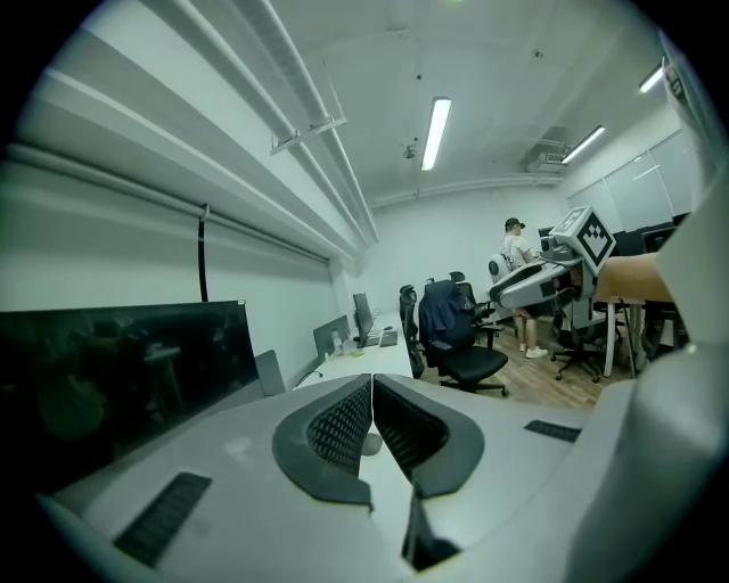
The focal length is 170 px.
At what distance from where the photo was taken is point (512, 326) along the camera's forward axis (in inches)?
105.23

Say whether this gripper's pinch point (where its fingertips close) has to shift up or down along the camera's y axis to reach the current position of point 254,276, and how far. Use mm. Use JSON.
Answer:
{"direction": "up", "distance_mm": 152}

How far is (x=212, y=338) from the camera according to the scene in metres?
0.322

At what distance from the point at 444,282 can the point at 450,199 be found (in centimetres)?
240.1

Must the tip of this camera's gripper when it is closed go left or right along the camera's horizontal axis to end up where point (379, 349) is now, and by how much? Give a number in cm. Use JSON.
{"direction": "right", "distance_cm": 9.1}

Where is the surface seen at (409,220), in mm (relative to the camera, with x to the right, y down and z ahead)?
(830, -1373, 3140)

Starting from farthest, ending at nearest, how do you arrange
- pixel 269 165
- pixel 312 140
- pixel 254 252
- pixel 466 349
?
pixel 312 140 → pixel 466 349 → pixel 254 252 → pixel 269 165

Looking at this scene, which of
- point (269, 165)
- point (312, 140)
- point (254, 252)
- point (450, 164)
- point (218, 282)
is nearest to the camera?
point (218, 282)

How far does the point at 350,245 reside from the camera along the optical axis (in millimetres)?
2642

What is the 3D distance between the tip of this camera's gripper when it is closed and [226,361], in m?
0.447

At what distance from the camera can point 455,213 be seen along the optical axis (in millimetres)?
3005

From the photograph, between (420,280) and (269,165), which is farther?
(420,280)

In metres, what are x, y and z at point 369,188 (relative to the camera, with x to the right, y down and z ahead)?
(0.062, -2.067, 3.158)

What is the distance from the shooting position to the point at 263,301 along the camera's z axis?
1.047 metres

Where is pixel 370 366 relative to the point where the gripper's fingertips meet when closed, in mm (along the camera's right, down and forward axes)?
(17, 383, 845)

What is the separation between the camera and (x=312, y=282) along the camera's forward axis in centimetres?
182.6

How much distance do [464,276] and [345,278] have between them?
1.830m

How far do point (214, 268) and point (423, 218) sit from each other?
329.8cm

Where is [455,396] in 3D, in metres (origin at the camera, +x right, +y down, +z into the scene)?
(0.041, 0.050, 0.068)

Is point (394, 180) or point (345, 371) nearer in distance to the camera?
point (345, 371)

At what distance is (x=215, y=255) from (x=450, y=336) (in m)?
1.829

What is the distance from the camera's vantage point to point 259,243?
1.097 meters

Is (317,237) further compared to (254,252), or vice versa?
(317,237)

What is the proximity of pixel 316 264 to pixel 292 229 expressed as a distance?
31.01 inches

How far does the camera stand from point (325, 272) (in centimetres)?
224.1

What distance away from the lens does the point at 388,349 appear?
47.28 inches

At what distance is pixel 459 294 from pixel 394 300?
62.94 inches
